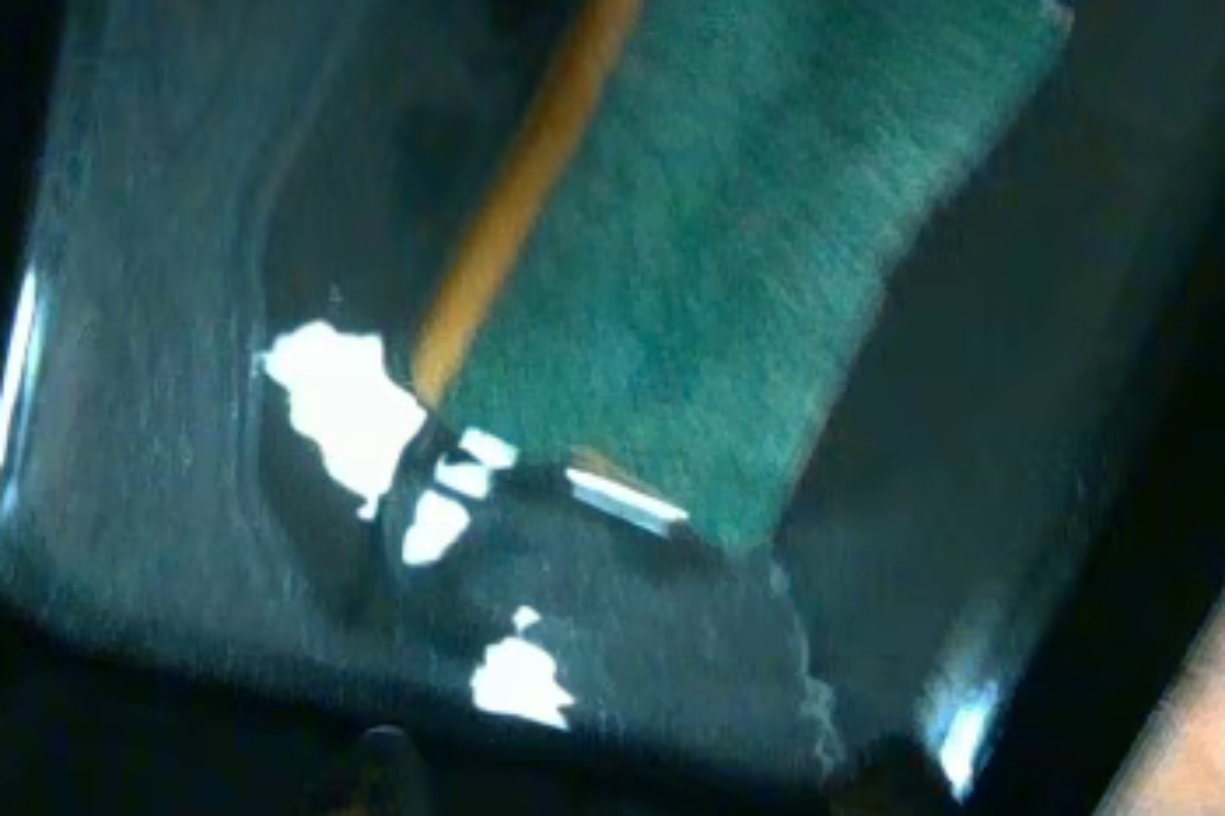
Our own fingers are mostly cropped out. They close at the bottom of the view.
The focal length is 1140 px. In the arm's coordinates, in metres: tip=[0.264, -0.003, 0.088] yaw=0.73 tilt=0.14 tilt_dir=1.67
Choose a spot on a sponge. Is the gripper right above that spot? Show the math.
Sponge: pixel (803, 61)
Spot straight below the gripper: (586, 461)
Gap right in the picture: about 0.027 m
Gap up in the picture: about 0.055 m
Picture right, in the arm's axes = (cos(yaw), sin(yaw)) = (cos(0.73), sin(0.73)) = (0.745, 0.667)
Picture up, in the arm's axes = (-sin(yaw), cos(yaw)) = (-0.667, 0.745)
Move = gap right * picture right + gap up * picture up = 0.027 * (0.745, 0.667) + 0.055 * (-0.667, 0.745) = (-0.017, 0.059) m
New position = tip + move = (0.264, -0.003) + (-0.017, 0.059) = (0.247, 0.056) m
Length of the move = sqrt((-0.017)^2 + 0.059^2) = 0.061 m
Lined up (within 0.02 m)? 0.061 >= 0.02, so no
